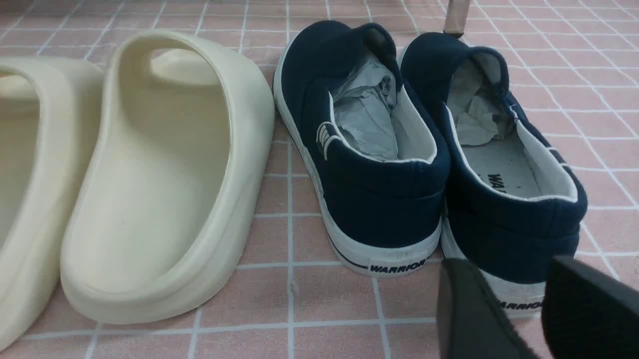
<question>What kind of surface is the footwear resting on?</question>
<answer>A pinkish tiled floor</answer>
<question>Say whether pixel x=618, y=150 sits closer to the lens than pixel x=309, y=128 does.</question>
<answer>no</answer>
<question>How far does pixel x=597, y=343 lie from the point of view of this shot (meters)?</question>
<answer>0.090 m</answer>
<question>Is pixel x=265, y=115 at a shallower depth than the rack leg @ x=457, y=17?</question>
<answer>yes</answer>
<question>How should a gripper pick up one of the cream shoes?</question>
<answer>Pinch its rim gently and lift</answer>
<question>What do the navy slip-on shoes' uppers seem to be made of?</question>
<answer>They seem to be made of canvas or a similar fabric.</answer>
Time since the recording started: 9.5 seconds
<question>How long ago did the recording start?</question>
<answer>The recording started 9.5 seconds ago.</answer>
